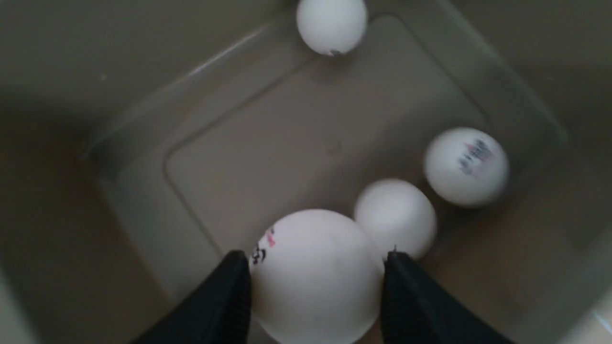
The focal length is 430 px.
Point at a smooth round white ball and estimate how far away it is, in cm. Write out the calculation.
Location: (466, 159)
Opposite edges: (428, 148), (505, 186)
Size in the image = √((505 − 428)² + (186 − 148)²) = 86 px
True size ≈ 4.4 cm
Depth = focal length × true size / size in the image = 430 × 4.4 / 86 = 22.0 cm
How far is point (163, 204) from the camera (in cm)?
23.7
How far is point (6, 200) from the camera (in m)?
0.159
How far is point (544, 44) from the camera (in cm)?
25.5
